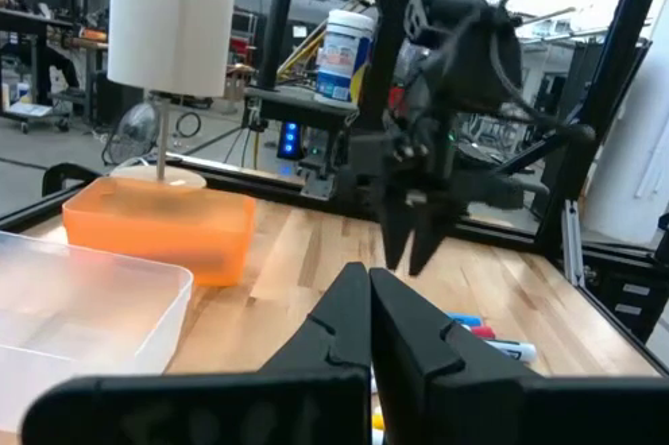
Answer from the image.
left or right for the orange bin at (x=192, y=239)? Looks like left.
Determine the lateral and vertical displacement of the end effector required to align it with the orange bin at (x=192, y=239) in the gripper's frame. Move 15.0 cm left and 12.0 cm down.
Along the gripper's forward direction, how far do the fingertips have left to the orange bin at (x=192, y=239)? About 29.8 cm along the axis.
